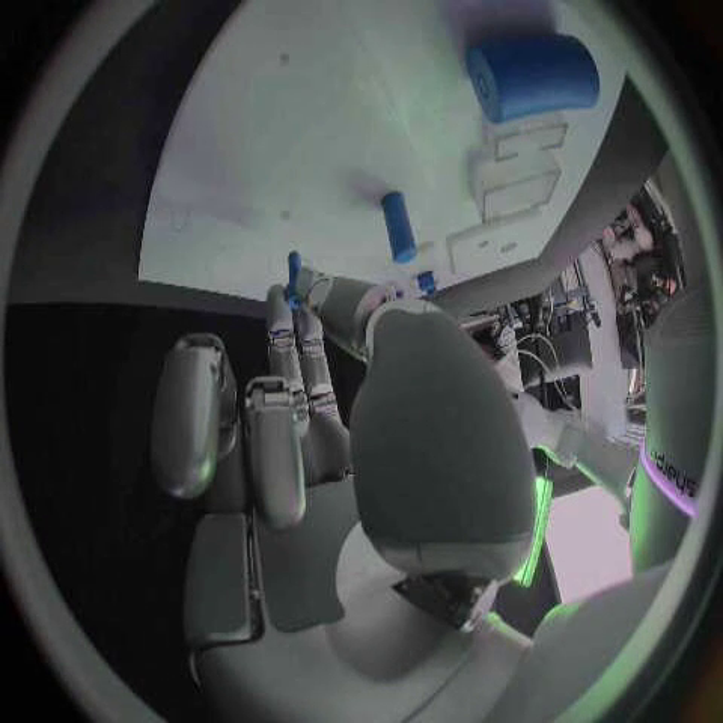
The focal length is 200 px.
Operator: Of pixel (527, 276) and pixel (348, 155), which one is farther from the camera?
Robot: Looks like pixel (527, 276).
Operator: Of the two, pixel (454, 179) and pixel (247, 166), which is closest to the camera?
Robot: Pixel (247, 166), I think.
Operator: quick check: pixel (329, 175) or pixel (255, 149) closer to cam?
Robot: Should be pixel (255, 149).
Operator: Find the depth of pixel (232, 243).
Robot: The camera is 5.4 in from pixel (232, 243).
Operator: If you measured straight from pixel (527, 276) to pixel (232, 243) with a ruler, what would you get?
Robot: About 21.7 in, straight-line.
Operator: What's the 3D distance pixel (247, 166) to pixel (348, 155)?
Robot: approx 2.3 in
